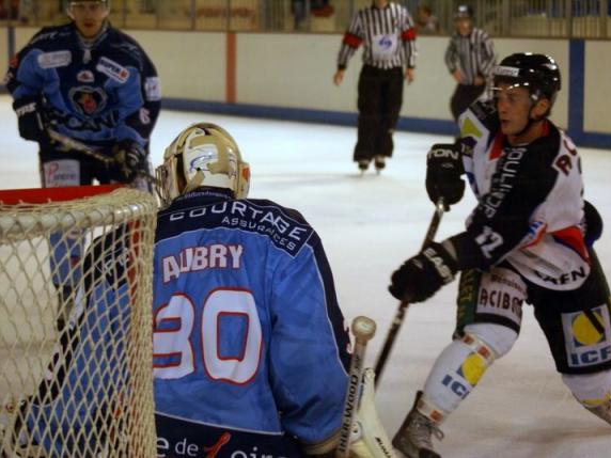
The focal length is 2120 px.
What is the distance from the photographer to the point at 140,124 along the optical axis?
8256mm

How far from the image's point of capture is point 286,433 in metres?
3.62

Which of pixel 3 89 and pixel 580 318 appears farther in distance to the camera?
pixel 3 89

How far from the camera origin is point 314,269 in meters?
3.55

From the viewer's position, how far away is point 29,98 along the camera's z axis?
326 inches

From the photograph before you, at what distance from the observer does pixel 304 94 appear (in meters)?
23.6

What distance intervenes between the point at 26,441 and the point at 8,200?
462mm

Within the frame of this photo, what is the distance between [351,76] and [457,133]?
2355 mm

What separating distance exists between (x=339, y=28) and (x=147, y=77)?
591 inches

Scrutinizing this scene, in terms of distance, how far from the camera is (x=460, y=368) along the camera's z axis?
549 cm

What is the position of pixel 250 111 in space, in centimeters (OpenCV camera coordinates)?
(-64, -136, 2456)

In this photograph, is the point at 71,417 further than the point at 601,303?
No

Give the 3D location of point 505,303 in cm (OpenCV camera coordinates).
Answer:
(53, 20, 558)

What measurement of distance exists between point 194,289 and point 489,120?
2258 millimetres

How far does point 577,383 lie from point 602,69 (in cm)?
1299

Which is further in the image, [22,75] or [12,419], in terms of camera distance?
[22,75]

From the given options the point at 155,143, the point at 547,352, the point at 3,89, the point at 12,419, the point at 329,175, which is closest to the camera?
the point at 12,419

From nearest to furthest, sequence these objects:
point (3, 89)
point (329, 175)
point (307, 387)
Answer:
1. point (307, 387)
2. point (329, 175)
3. point (3, 89)

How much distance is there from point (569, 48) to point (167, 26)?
8604 mm

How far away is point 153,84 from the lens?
8.33 meters

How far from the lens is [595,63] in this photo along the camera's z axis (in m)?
18.7

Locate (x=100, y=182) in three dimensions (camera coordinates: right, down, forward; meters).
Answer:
(-0.82, -0.19, 8.54)

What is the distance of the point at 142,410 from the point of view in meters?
3.15
